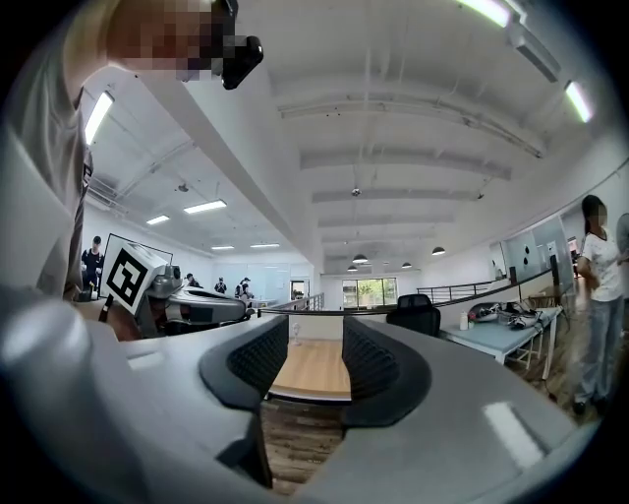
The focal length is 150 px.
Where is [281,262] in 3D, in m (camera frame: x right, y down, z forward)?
(-1.385, 0.657, 6.397)

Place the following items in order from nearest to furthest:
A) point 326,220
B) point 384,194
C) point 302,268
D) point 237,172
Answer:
1. point 237,172
2. point 384,194
3. point 326,220
4. point 302,268

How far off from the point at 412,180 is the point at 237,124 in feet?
13.724

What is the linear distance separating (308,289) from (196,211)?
4973mm

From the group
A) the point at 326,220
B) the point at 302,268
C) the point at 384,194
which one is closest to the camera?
the point at 384,194

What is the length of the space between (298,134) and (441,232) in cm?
725.3

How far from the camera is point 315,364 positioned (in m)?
0.836

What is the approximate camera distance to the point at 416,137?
2082 mm

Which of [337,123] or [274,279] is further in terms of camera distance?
[274,279]

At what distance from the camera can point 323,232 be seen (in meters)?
6.358

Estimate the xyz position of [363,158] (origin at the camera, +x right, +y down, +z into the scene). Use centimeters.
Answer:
(100.7, -178.1, 266.4)

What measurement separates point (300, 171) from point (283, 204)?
136.7 centimetres

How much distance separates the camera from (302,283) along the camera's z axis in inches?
248.79

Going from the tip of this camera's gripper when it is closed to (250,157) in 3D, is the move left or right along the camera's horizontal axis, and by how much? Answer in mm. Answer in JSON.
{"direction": "left", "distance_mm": 560}

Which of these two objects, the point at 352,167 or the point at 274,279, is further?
the point at 274,279

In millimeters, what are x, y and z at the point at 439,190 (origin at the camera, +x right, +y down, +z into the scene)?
(3884, -1744, 3588)

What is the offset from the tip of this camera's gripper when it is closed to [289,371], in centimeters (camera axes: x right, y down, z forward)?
(-13.7, 70.1, 63.6)

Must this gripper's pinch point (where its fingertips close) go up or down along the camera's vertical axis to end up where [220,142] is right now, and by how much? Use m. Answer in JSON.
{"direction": "up", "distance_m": 0.786}

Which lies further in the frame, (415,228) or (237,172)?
(415,228)

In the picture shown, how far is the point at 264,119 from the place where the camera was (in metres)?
1.323

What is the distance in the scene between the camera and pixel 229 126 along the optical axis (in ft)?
2.723

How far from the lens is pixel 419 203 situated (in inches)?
168.29

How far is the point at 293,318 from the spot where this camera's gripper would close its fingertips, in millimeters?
1541

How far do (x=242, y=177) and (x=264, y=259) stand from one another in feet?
18.246

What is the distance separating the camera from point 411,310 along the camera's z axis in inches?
48.52

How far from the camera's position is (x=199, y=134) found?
2.320ft

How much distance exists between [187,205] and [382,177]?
19.619 ft
